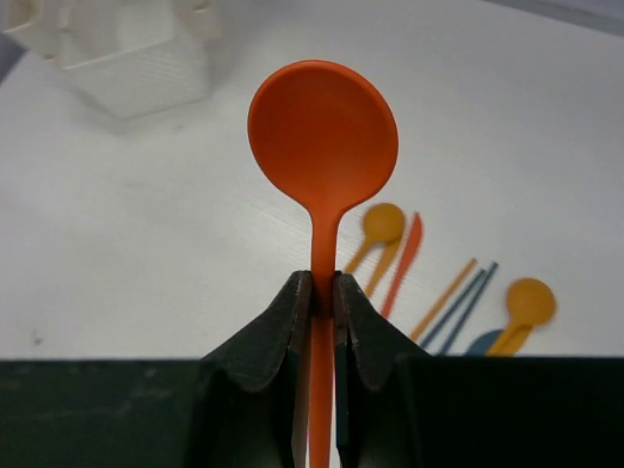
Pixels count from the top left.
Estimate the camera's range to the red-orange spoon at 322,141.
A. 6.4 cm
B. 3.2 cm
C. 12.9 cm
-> C.
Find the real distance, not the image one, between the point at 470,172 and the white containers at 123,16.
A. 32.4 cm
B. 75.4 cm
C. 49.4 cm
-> C.
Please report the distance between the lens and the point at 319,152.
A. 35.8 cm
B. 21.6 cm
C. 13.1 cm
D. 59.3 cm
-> C.
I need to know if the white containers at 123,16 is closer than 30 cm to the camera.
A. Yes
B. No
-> B.
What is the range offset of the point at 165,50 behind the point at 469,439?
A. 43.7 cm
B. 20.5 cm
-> A.
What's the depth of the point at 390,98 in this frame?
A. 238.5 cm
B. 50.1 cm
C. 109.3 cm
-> B.
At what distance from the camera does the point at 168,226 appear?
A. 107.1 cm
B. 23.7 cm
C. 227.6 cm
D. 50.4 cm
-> D.
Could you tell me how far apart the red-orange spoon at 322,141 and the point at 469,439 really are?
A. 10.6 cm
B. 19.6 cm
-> A.
